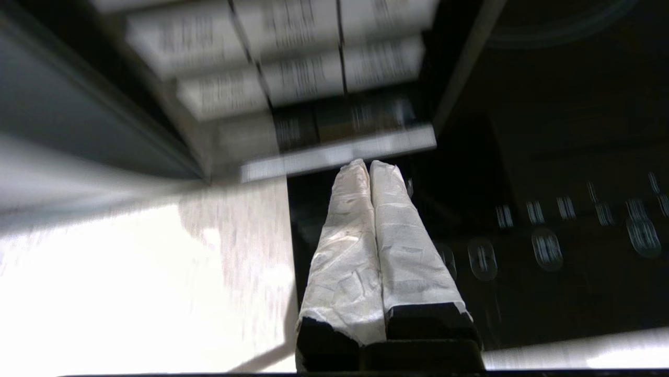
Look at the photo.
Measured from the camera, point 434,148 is 0.182 metres away.
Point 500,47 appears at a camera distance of 0.198 metres.
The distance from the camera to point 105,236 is 0.185 metres.
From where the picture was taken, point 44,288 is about 0.178 metres away.
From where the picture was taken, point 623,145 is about 0.173 metres away.
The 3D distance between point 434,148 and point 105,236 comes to 0.186 metres.
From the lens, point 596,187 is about 0.167 metres away.
